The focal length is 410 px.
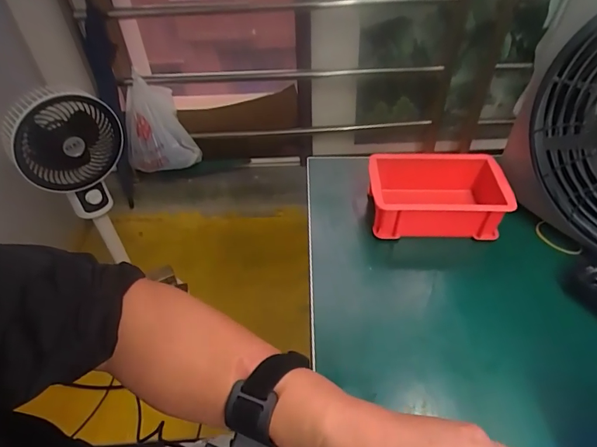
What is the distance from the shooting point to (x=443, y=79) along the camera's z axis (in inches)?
53.14

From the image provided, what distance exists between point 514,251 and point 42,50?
1494 mm

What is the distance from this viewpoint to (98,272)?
33.6 centimetres

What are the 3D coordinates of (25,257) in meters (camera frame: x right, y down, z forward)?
(-0.198, 0.025, 0.298)

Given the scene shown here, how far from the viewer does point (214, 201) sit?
1703 millimetres

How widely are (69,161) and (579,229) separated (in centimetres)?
96.8

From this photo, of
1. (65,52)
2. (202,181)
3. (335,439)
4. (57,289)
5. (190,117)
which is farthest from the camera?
(202,181)

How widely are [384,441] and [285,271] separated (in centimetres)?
141.1

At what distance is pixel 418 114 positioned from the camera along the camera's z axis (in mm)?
1461

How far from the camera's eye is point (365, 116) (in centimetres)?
145.6

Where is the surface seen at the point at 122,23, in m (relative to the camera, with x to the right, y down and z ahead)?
(-0.643, -0.730, 1.504)

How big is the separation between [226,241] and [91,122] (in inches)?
33.26

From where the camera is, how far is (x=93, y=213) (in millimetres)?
1053

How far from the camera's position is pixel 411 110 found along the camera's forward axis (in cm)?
144.3

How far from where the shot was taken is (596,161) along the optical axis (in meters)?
0.40

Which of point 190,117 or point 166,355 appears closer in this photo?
point 166,355

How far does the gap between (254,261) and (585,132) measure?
1.39m

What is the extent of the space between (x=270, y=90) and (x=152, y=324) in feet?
3.93

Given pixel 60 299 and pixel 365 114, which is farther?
pixel 365 114

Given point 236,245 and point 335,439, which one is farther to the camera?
point 236,245

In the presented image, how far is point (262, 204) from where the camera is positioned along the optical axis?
169.0cm

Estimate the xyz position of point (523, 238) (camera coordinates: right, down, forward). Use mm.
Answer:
(258, 17, 473)

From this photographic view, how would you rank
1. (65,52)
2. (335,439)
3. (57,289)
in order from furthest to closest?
(65,52) → (57,289) → (335,439)
